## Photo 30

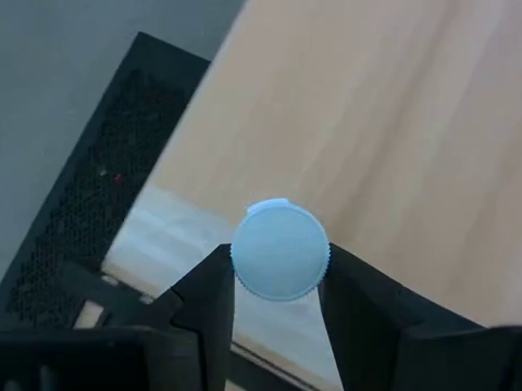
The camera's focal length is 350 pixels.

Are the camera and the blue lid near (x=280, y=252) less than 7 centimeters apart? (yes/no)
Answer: No
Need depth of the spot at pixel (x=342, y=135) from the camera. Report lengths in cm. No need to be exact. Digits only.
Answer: 17
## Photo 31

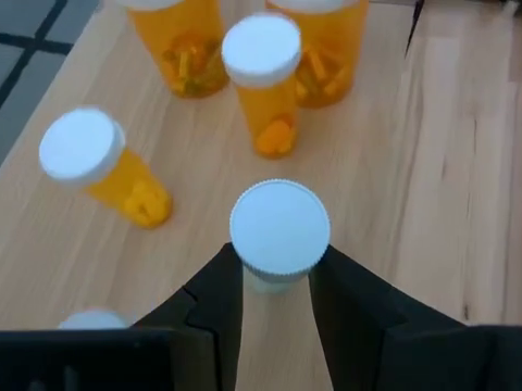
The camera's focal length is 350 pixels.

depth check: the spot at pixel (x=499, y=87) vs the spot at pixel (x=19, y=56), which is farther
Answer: spot at pixel (x=19, y=56)
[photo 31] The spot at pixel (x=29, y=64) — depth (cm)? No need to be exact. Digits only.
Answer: 146
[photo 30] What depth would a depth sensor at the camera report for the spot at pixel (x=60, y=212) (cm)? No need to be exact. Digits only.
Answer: 57
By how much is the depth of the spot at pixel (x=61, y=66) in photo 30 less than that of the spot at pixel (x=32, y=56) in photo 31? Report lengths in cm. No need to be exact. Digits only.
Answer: 30
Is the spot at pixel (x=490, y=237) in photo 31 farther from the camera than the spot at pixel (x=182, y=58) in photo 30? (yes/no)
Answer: No
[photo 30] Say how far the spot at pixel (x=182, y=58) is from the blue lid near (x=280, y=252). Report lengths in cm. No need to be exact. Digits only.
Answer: 57
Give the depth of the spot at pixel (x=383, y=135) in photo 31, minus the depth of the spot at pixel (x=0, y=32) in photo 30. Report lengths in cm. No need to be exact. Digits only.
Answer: -90
